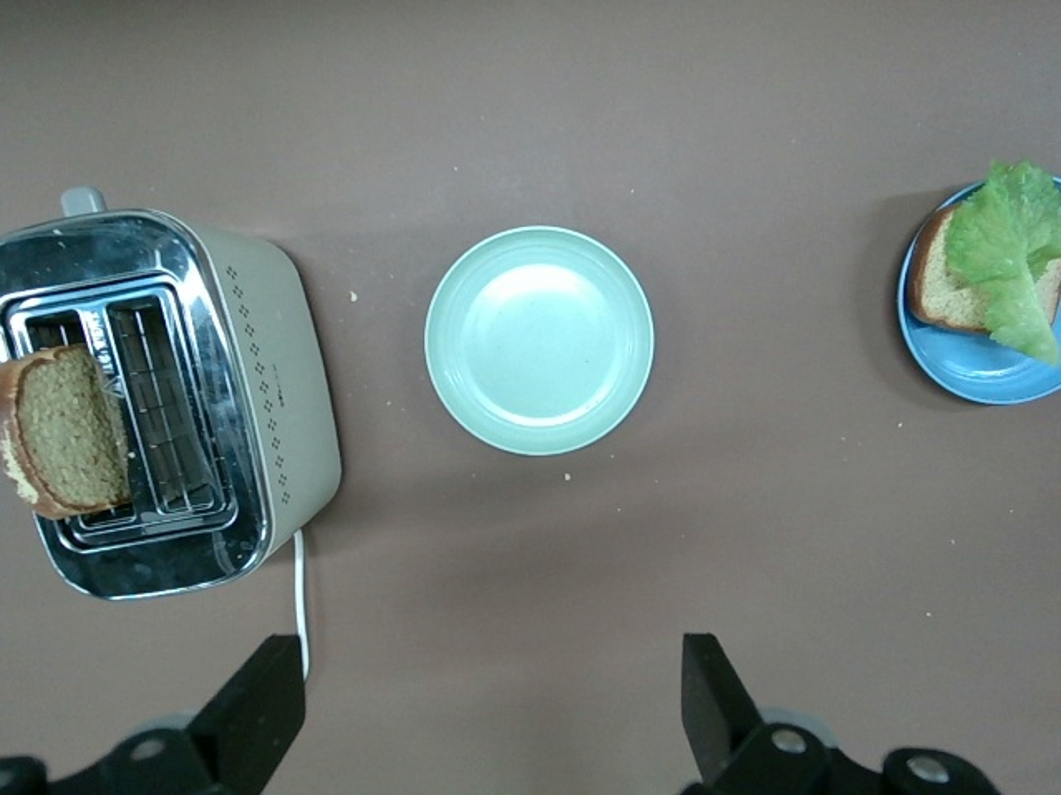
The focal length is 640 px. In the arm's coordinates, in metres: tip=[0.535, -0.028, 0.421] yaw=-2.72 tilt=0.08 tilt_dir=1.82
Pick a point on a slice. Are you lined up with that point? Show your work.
Slice: at (60, 423)
Spot straight below the gripper: (530, 396)
Error right in the image ≈ -0.283 m
Error up in the image ≈ 0.017 m (as if seen from straight overhead; perspective puts the point's pixel below the landing spot)
Image right, in the arm's axes = (cos(yaw), sin(yaw)) = (cos(-2.72), sin(-2.72)) = (-0.912, -0.409)
Image up, in the arm's axes = (-sin(yaw), cos(yaw)) = (0.409, -0.912)
Move = error right × image right + error up × image up = -0.283 × (-0.912, -0.409) + 0.017 × (0.409, -0.912) = (0.265, 0.100) m
New position = tip + move = (0.535, -0.028) + (0.265, 0.100) = (0.800, 0.072) m
Distance to move = √(0.265² + 0.100²) = 0.283 m
Lined up (within 0.02 m)? 0.283 ≥ 0.02, so no
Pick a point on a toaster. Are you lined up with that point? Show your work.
Toaster: at (189, 313)
Spot straight below the gripper: (530, 396)
Error right in the image ≈ -0.207 m
Error up in the image ≈ 0.082 m
Image right, in the arm's axes = (cos(yaw), sin(yaw)) = (cos(-2.72), sin(-2.72)) = (-0.912, -0.409)
Image up, in the arm's axes = (-sin(yaw), cos(yaw)) = (0.409, -0.912)
Move = error right × image right + error up × image up = -0.207 × (-0.912, -0.409) + 0.082 × (0.409, -0.912) = (0.222, 0.010) m
New position = tip + move = (0.535, -0.028) + (0.222, 0.010) = (0.757, -0.018) m
Distance to move = √(0.222² + 0.010²) = 0.222 m
Lined up (within 0.02 m)? 0.222 ≥ 0.02, so no
